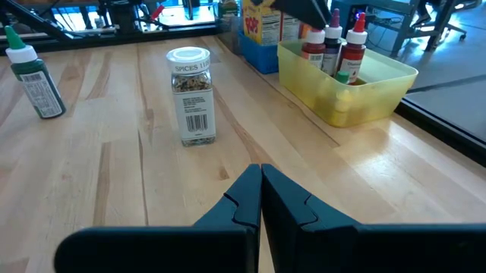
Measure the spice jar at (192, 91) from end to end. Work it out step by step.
True size ≈ 11.1 cm
Opposite edges: (186, 47), (200, 144)
Apparent size = sqrt((200 - 186)^2 + (144 - 47)^2) = 98 px
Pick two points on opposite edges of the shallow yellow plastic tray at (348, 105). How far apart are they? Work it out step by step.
True size ≈ 18.7 cm
Opposite edges: (279, 79), (404, 94)
Apparent size = sqrt((404 - 279)^2 + (94 - 79)^2) = 126 px
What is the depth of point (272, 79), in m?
0.46
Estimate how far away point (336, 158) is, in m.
0.29
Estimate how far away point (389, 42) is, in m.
2.82
